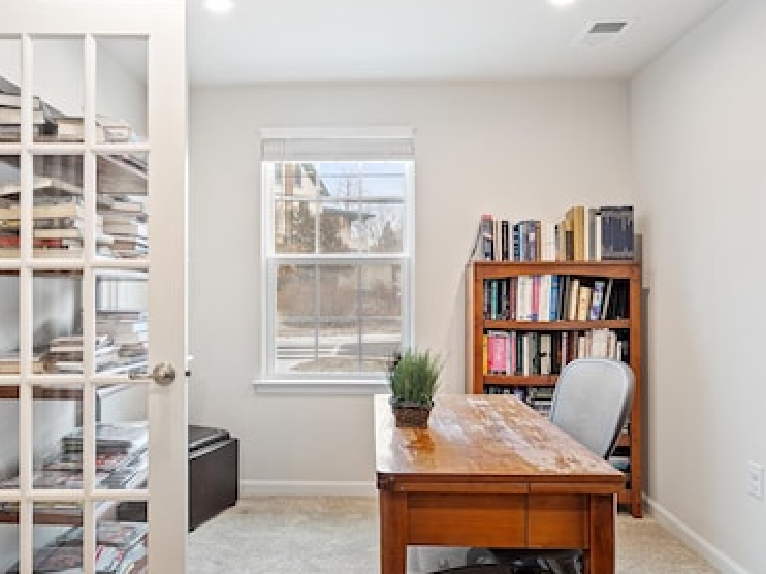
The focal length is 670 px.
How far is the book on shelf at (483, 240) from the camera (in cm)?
361.7
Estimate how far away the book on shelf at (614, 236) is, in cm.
356.6
